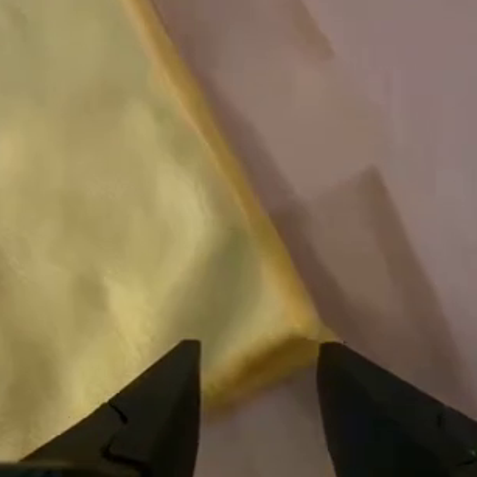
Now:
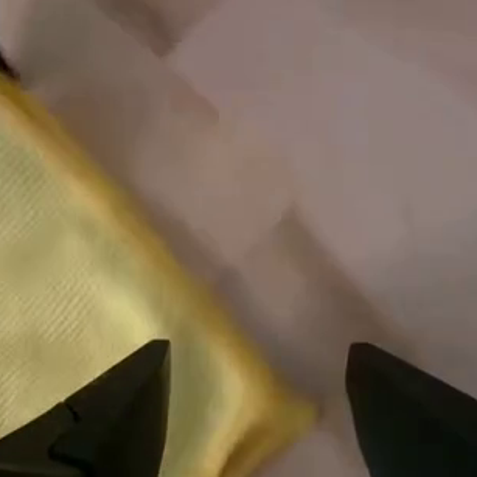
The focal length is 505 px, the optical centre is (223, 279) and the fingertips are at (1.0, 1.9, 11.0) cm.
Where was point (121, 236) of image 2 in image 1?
[194, 131]
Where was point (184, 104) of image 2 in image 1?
[298, 33]
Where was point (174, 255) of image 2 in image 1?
[244, 173]
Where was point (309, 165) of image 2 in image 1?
[404, 135]
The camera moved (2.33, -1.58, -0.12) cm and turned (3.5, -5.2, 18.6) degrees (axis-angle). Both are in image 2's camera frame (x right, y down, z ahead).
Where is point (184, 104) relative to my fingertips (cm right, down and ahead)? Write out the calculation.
Match in image 1: (298, 33)
Lens distortion: small
Corrected for the turn = (298, 33) rotated by (-3.5, 5.2, -18.6) degrees = (265, 49)
Disparity in x = 265 − 184 = 81 px
Pixels from centre = 265 − 223 = 42 px
Depth = (focal length × move right − pixels from centre × move ahead) / disparity = (505 × 2.33 − 42 × (-0.12)) / 81 = (1176.65 − (-5.04)) / 81 = 1181.69 / 81 = 14.6 cm
Right of the camera = (x − centre x) × depth / focal length = (184 − 223) × 14.6 / 505 = -1.1 cm
Down from the camera = (y − centre y) × depth / focal length = (104 − 279) × 14.6 / 505 = -5.1 cm
From the fingertips = (right, down, depth) − fingertips = (-1.1, -5.1, 14.6) − (1.0, 1.9, 11.0) = (-2.1, -7.0, 3.6) cm
Between the fingers? no
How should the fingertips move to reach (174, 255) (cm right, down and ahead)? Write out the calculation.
Match in image 1: (244, 173)
Lens distortion: small
Corrected for the turn = (244, 173) rotated by (-3.5, 5.2, -18.6) degrees = (259, 195)
Disparity in x = 259 − 174 = 85 px
Pixels from centre = 259 − 223 = 36 px
Depth = (focal length × move right − pixels from centre × move ahead) / disparity = (505 × 2.33 − 36 × (-0.12)) / 85 = (1176.65 − (-4.32)) / 85 = 1180.97 / 85 = 13.9 cm
Right of the camera = (x − centre x) × depth / focal length = (174 − 223) × 13.9 / 505 = -1.3 cm
Down from the camera = (y − centre y) × depth / focal length = (255 − 279) × 13.9 / 505 = -0.7 cm
From the fingertips = (right, down, depth) − fingertips = (-1.3, -0.7, 13.9) − (1.0, 1.9, 11.0) = (-2.3, -2.6, 2.9) cm
Between the fingers? no
